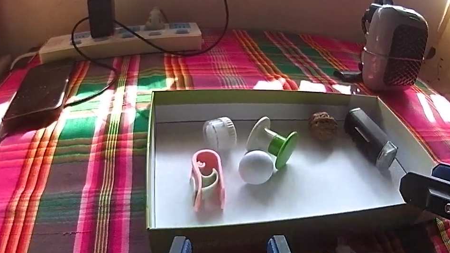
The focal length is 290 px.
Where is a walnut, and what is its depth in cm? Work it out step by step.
Location: (324, 127)
Edges: (311, 115), (333, 137)
Span in the image = √((333 − 311)² + (137 − 115)²) = 31 px
Physical span ≈ 2.9 cm
Depth = focal length × physical span ÷ span in the image = 290 × 2.9 ÷ 31 = 27.1 cm
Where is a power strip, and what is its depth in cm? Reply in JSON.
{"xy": [176, 37], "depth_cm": 39.7}
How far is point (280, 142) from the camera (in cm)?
22.7
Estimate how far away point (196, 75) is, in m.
0.352
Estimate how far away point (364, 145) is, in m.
0.257
